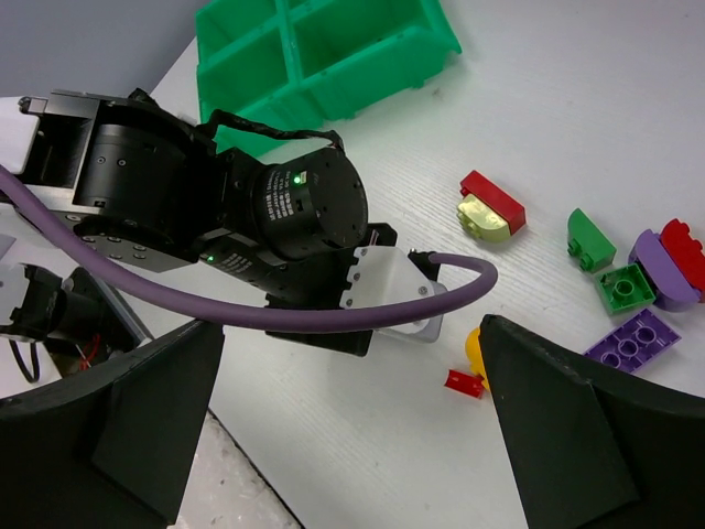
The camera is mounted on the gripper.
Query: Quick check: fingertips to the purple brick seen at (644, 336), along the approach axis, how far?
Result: 9.2 cm
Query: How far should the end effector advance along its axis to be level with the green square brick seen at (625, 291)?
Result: 13.0 cm
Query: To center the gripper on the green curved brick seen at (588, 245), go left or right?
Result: Right
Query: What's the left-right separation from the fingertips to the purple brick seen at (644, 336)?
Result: Right: 22.5 cm
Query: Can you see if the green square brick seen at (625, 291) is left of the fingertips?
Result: No
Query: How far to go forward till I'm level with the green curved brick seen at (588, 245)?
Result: 16.0 cm
